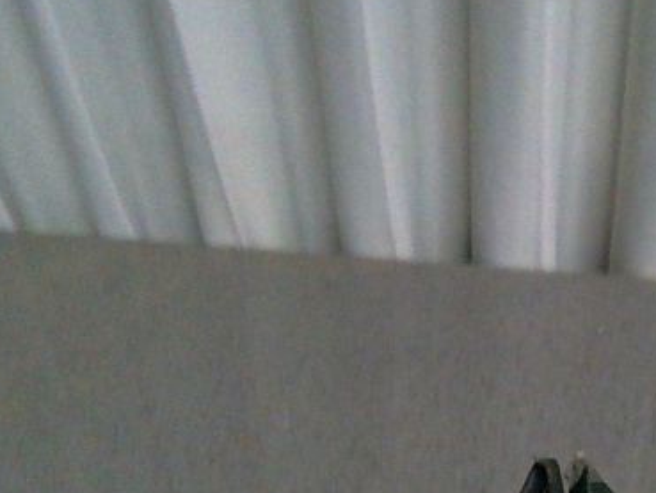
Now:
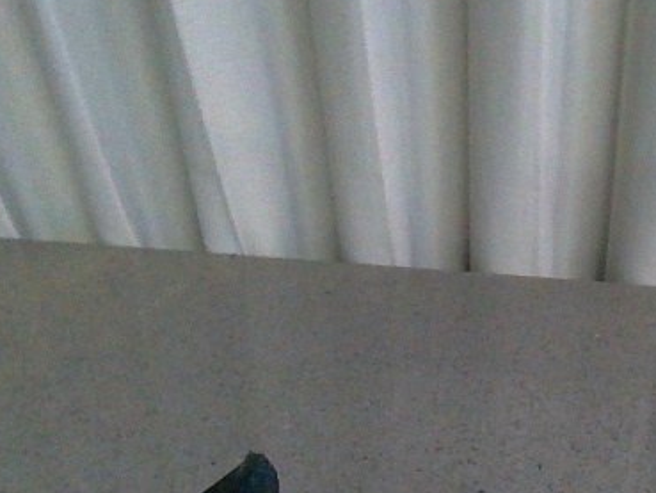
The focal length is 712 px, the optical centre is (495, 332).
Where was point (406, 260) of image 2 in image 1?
[406, 249]
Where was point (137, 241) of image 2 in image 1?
[134, 232]
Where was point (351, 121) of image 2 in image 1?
[351, 113]
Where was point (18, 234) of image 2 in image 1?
[15, 226]
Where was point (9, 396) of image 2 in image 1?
[5, 392]
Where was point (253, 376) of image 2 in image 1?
[252, 372]
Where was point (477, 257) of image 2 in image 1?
[479, 246]
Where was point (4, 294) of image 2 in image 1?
[1, 288]
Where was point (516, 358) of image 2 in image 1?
[519, 353]
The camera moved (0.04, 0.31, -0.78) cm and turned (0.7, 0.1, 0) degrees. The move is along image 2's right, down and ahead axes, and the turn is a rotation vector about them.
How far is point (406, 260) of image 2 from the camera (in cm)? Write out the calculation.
In image 1: (406, 249)
Lens distortion: small
Without the rotation = (406, 249) rotated by (-0.7, -0.1, 0) degrees = (405, 258)
Disparity in y = 258 − 260 = -2 px, too small to triangulate
Depth ≈ 68.9 cm
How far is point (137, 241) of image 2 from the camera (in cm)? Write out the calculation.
In image 1: (134, 232)
Lens distortion: small
Without the rotation = (134, 232) rotated by (-0.7, -0.1, 0) degrees = (133, 241)
Disparity in x = 133 − 137 = -4 px, too small to triangulate
Depth ≈ 71.1 cm
